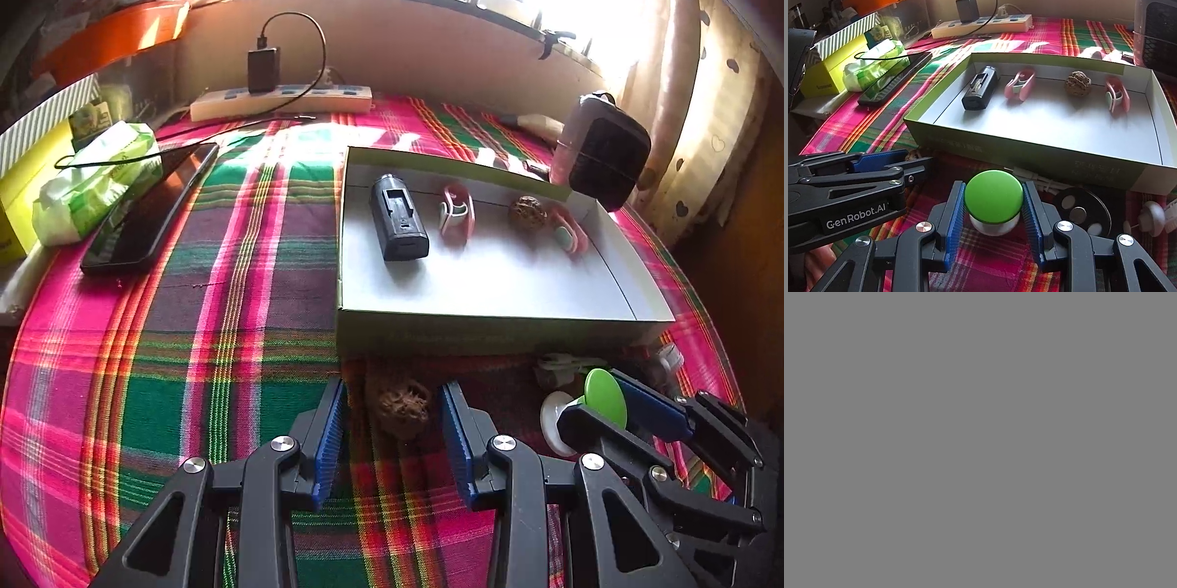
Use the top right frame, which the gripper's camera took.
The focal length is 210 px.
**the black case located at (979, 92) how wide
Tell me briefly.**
Best guess: 2.9 centimeters.

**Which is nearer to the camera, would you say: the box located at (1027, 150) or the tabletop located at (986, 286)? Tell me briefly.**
The tabletop is the nearer one.

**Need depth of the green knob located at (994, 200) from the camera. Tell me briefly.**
It's roughly 10.8 centimeters from the lens.

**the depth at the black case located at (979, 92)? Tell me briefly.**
About 21.7 centimeters.

